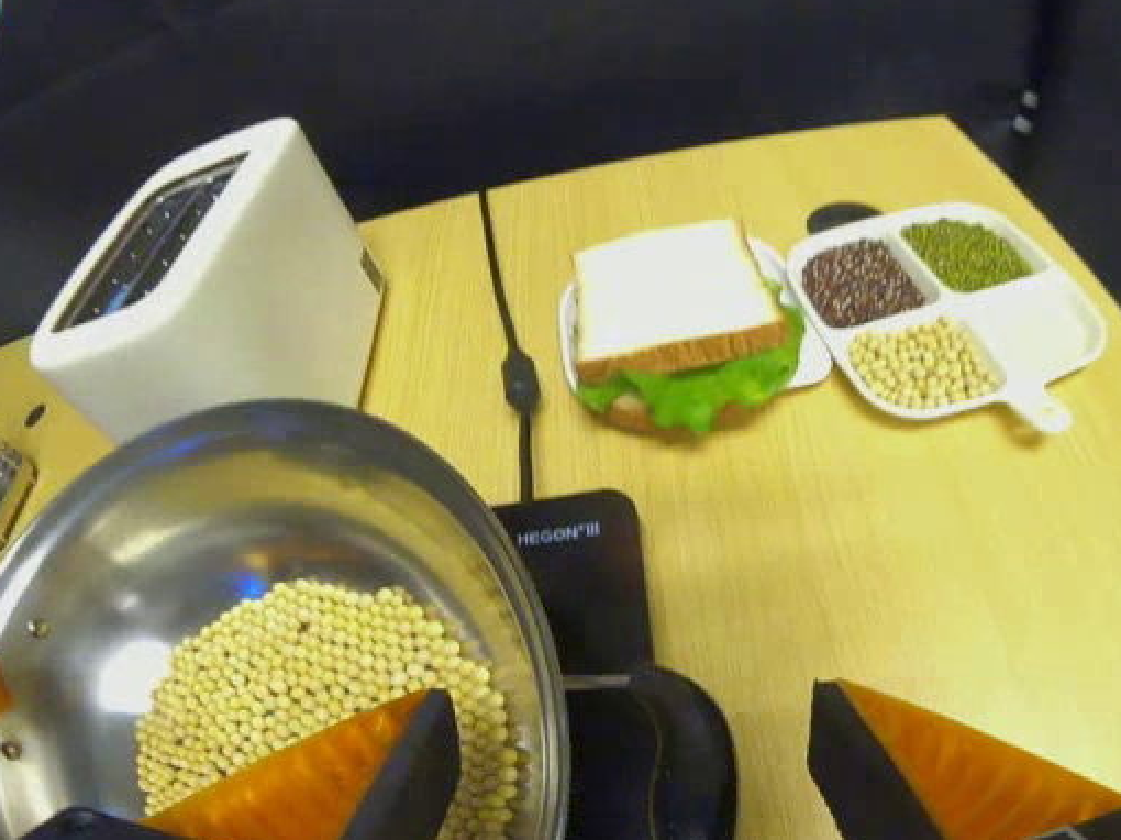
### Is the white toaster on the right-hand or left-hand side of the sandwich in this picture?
Left

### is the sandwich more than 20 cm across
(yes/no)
No

